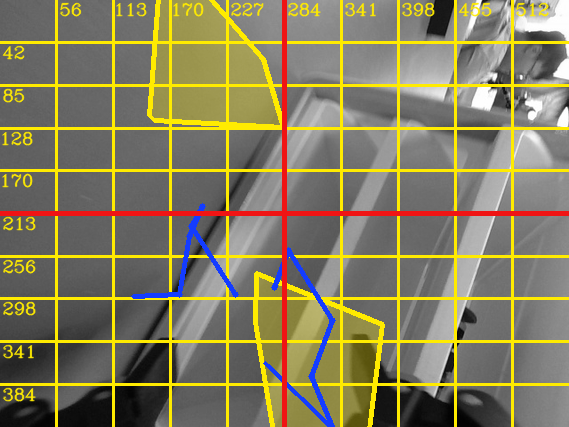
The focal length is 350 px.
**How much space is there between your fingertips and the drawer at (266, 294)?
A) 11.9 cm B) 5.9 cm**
A)

